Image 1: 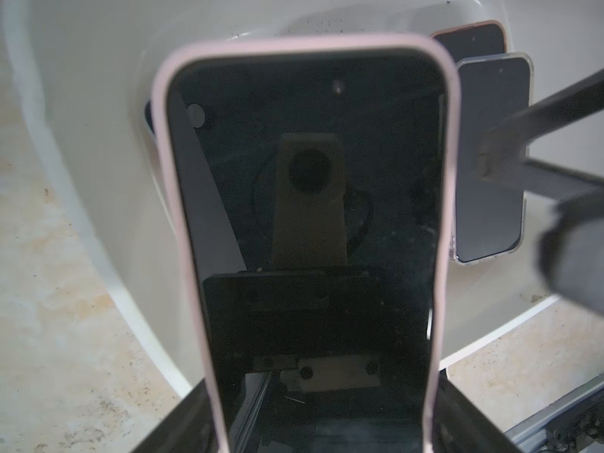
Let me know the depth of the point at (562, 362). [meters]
About 0.321 metres.

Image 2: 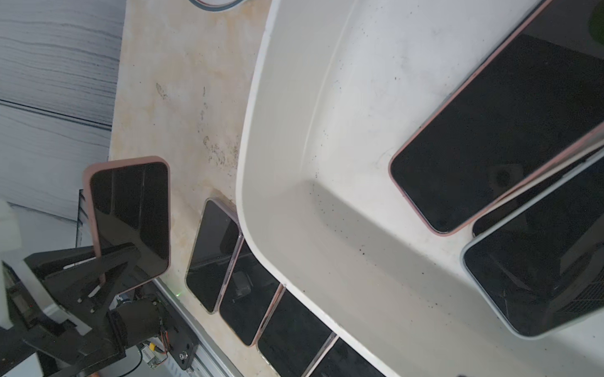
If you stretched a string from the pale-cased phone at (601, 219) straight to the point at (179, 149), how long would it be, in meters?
Approximately 0.450 metres.

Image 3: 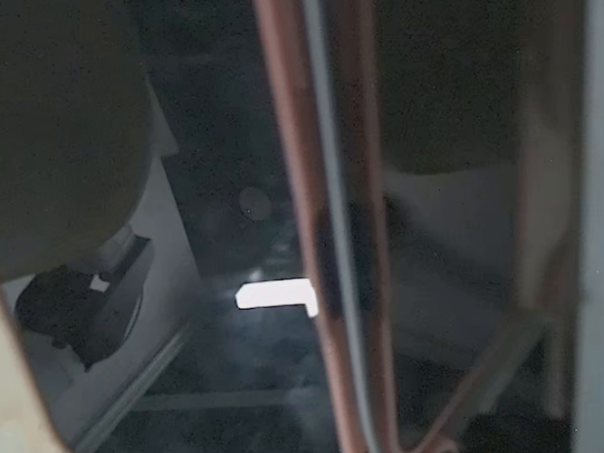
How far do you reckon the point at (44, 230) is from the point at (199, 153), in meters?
Best guess: 0.039 metres.

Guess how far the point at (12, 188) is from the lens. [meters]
The depth is 0.133 metres.

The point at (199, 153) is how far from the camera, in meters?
Maybe 0.113 metres.

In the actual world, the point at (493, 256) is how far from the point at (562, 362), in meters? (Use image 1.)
Roughly 0.264 metres in a straight line.

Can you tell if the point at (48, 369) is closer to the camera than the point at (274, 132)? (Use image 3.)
No

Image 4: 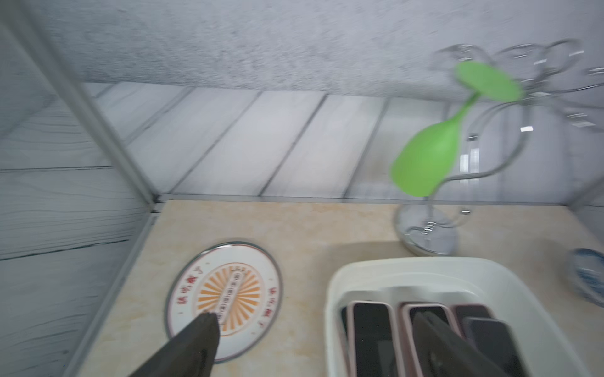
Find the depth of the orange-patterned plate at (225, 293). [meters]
0.361 metres from the camera.

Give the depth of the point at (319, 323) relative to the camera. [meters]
0.357 metres, roughly.

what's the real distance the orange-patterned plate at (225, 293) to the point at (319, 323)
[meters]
Roughly 0.167 metres in a straight line.

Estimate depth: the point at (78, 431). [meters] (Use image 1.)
About 0.206 metres from the camera.

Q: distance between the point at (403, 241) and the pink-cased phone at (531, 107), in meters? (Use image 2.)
About 0.127 metres.

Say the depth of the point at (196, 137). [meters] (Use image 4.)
I'd say 0.417 metres.

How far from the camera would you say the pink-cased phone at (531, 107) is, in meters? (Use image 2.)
The depth is 0.168 metres.

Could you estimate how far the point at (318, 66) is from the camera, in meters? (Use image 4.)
Around 0.362 metres.

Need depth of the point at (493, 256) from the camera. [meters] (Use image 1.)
Close to 0.214 metres.

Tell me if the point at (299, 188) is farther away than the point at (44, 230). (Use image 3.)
No

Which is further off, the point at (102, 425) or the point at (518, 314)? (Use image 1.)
It would be the point at (102, 425).

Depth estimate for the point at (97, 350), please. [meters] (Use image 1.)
It's 0.201 metres away.

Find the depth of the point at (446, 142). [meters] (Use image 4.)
It's 0.293 metres away.

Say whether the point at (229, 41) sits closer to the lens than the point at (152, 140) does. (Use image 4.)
Yes

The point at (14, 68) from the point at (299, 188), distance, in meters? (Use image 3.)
It's about 0.053 metres.

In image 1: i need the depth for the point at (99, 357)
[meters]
That's 0.202 metres.

